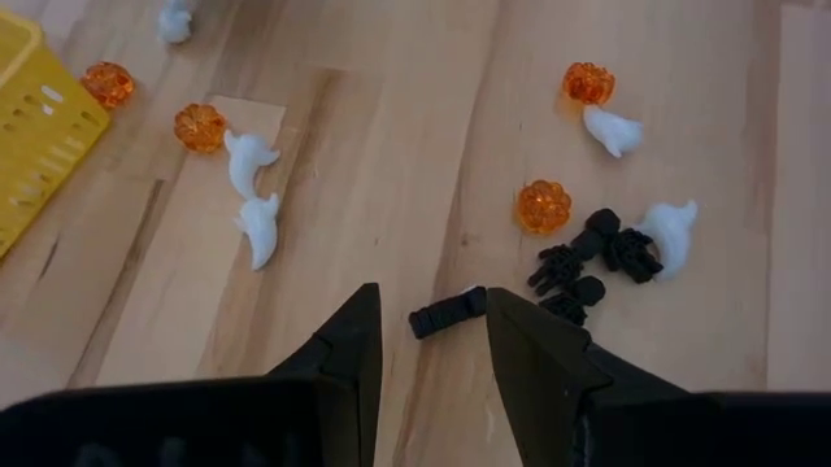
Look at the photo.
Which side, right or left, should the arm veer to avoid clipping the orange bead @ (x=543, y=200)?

Left.

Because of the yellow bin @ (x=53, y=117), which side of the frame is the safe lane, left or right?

Right.

